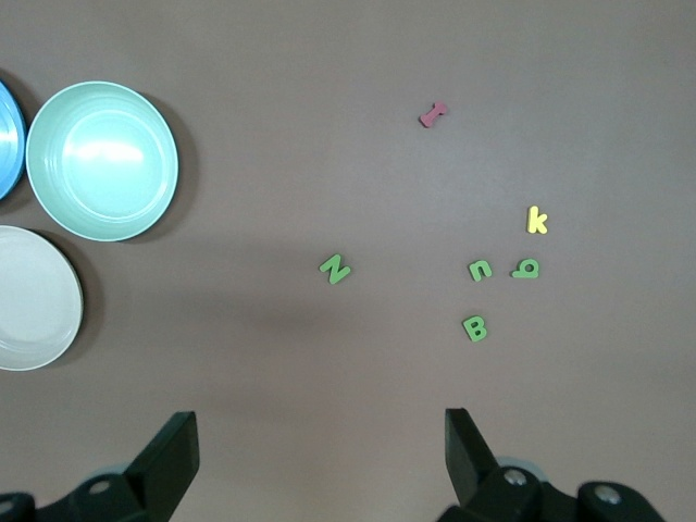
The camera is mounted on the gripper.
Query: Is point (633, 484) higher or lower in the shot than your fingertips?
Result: lower
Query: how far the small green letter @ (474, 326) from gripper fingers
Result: 42.5 centimeters
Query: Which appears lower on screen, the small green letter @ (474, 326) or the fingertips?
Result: the fingertips
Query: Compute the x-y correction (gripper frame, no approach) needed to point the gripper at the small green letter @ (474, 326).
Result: right: 17.8 centimeters, then down: 6.9 centimeters
